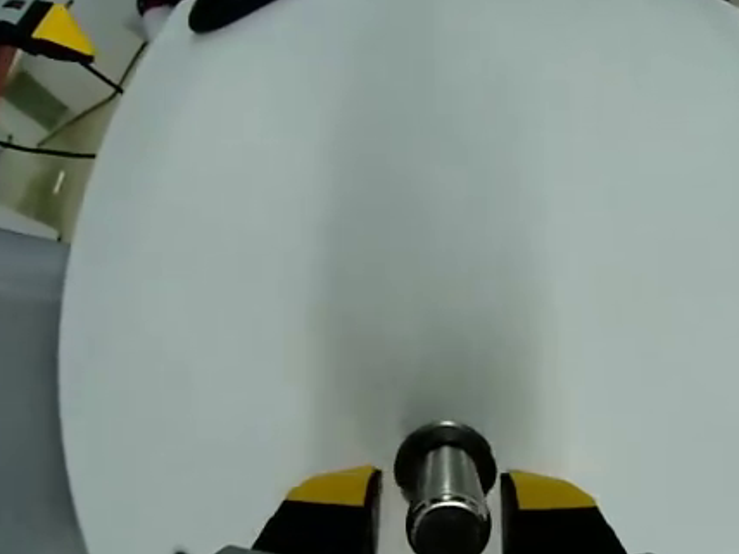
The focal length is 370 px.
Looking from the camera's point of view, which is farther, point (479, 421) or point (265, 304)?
point (265, 304)

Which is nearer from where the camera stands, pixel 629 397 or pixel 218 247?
pixel 629 397

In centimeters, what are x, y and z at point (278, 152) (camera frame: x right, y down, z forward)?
(-4.6, -6.2, 17.2)

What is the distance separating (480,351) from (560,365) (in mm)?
32

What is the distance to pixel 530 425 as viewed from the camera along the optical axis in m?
0.119

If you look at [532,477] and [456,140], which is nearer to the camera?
[532,477]

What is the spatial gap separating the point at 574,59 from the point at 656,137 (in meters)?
0.064

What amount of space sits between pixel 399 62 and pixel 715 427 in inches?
9.46

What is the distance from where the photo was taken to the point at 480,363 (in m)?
0.129

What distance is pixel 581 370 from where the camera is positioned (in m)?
0.120

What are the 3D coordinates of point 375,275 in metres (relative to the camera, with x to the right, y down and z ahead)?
(0.002, -0.001, 0.146)

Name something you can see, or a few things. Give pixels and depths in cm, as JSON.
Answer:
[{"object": "large bolt", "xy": [448, 497], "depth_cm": 6.5}]

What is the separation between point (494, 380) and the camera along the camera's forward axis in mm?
127

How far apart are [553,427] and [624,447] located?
0.034 meters

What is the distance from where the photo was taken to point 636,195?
0.132 metres

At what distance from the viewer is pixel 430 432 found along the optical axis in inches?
4.65

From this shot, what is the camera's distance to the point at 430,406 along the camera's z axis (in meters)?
0.129

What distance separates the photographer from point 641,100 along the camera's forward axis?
0.470ft
